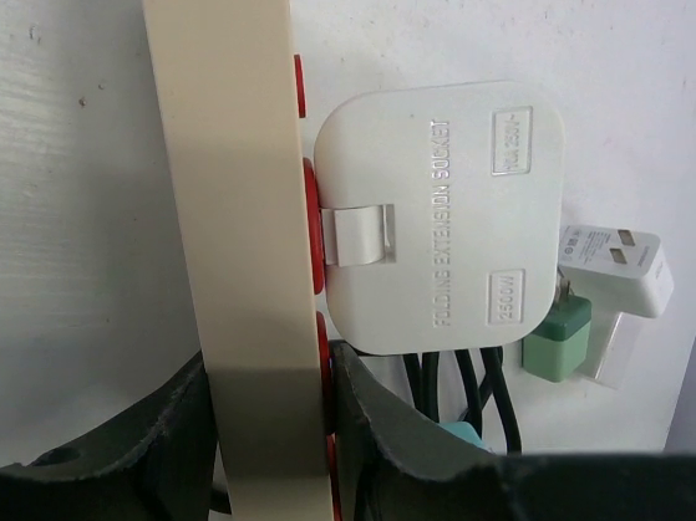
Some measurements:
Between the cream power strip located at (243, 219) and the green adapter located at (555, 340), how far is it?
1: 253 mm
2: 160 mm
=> 1
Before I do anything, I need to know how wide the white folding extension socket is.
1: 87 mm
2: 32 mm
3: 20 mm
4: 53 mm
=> 4
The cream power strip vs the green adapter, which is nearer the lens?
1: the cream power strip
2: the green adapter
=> 1
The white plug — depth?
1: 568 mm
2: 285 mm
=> 2
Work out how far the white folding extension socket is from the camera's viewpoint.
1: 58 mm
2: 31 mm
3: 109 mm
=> 3
